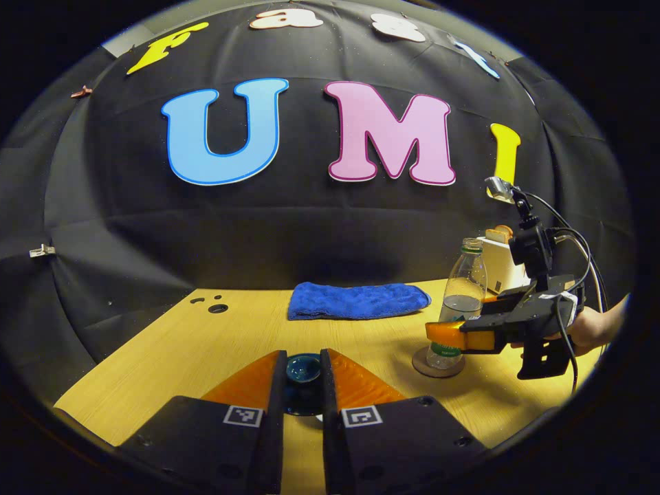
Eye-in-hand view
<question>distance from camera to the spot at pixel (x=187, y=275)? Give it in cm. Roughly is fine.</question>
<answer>around 56 centimetres</answer>
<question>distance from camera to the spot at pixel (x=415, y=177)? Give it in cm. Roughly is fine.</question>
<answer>around 51 centimetres</answer>
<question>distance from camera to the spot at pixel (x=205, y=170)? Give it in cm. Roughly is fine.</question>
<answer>around 43 centimetres</answer>
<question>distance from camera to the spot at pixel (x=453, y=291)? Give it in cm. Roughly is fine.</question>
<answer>around 26 centimetres</answer>
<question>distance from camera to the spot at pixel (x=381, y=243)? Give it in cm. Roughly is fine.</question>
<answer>around 58 centimetres</answer>
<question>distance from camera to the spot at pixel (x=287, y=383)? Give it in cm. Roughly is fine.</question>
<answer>around 10 centimetres</answer>
